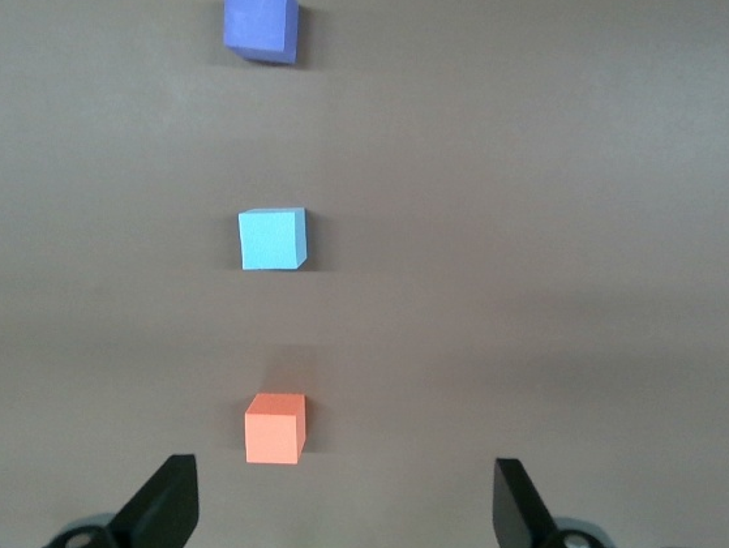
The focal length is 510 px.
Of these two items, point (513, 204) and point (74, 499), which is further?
point (74, 499)

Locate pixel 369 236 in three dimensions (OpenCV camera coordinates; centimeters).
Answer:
(0.7, -4.3, 59.3)

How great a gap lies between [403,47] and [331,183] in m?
0.17

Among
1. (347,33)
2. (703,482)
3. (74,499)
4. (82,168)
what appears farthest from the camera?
(74,499)

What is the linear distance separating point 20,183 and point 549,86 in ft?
2.01

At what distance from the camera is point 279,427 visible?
23.13 inches

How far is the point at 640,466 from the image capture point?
635mm

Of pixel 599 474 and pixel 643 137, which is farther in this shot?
pixel 599 474

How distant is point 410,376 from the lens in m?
0.63

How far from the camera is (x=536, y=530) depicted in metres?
0.11

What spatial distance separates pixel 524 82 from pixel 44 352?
0.66m

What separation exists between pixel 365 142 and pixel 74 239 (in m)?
0.36

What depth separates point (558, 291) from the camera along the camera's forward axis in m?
0.59

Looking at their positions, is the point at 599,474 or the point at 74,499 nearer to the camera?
the point at 599,474

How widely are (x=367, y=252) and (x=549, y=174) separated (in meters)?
0.23

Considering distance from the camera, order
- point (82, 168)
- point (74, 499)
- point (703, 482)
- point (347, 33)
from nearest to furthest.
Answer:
point (347, 33), point (82, 168), point (703, 482), point (74, 499)

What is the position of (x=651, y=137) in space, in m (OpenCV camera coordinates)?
(0.322, -0.153, 0.553)

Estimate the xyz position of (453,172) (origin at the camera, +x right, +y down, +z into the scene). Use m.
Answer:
(0.101, -0.114, 0.573)

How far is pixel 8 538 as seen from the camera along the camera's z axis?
0.70 m

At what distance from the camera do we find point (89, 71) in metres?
0.57

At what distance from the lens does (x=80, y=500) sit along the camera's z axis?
68.5 centimetres

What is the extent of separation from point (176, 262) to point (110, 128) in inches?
6.55

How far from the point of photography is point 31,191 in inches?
23.64
